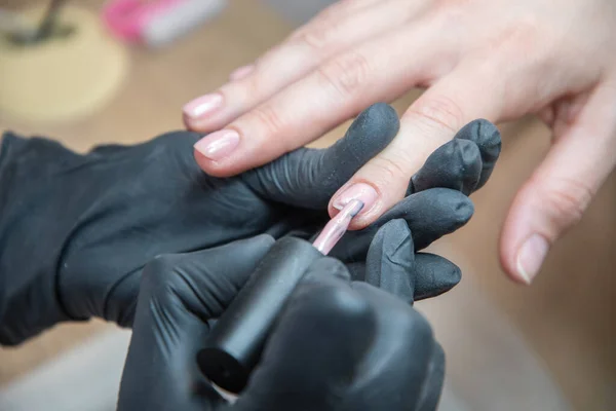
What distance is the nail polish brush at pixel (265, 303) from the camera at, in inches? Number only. 10.4
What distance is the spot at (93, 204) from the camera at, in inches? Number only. 14.0
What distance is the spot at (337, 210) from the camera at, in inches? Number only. 12.0
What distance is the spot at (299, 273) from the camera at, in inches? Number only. 10.5
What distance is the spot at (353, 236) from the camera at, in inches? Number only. 12.3
